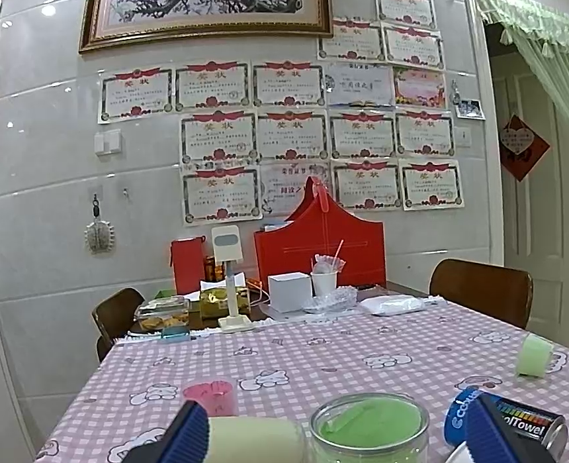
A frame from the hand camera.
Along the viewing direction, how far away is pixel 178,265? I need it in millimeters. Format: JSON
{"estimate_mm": 1269}
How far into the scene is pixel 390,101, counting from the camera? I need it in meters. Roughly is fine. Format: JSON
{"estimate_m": 1.55}
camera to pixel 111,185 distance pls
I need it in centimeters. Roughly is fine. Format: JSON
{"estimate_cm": 138}
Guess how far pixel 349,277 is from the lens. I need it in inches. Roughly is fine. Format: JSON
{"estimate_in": 51}
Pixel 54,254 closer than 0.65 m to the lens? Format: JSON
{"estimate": false}
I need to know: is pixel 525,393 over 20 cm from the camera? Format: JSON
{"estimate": true}
